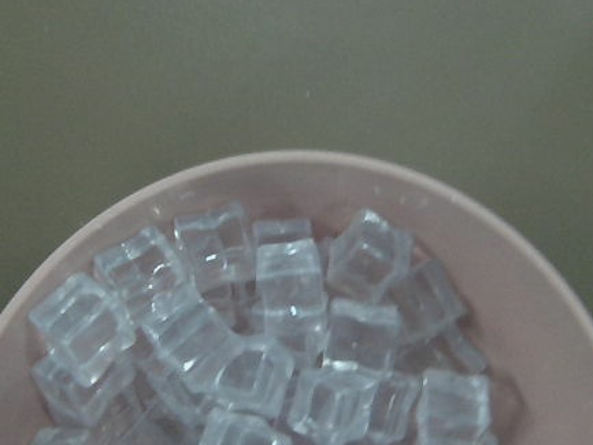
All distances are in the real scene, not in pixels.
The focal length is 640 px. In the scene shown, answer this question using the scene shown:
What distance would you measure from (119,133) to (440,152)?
0.499 feet

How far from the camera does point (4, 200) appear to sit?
28.6 centimetres

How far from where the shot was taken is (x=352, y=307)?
21.8cm

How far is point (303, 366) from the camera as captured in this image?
8.46 inches

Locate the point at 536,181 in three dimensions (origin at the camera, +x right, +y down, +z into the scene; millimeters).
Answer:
(114, -20, 307)

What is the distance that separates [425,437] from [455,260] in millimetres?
62

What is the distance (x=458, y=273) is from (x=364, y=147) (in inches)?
3.87

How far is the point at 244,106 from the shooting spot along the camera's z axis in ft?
1.00

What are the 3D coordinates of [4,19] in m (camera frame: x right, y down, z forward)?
(-0.141, -0.098, 0.309)

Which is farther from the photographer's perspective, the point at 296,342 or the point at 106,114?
the point at 106,114

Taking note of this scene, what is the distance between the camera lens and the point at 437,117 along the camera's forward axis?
31.2 cm

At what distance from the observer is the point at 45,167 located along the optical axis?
0.956 feet

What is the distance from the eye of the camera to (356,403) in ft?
0.70

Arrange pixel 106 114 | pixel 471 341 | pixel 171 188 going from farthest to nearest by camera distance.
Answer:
pixel 106 114, pixel 471 341, pixel 171 188

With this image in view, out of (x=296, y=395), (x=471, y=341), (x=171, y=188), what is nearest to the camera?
(x=171, y=188)

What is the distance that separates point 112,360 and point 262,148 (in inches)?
5.35

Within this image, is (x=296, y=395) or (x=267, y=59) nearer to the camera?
(x=296, y=395)

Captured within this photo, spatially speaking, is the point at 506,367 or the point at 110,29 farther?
the point at 110,29

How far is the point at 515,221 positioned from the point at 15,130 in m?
0.24

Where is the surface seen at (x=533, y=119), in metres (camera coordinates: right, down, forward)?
(0.116, -0.050, 0.315)

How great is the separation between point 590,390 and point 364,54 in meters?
0.19

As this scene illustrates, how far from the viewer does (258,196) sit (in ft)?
0.70

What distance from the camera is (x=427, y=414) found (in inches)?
8.65
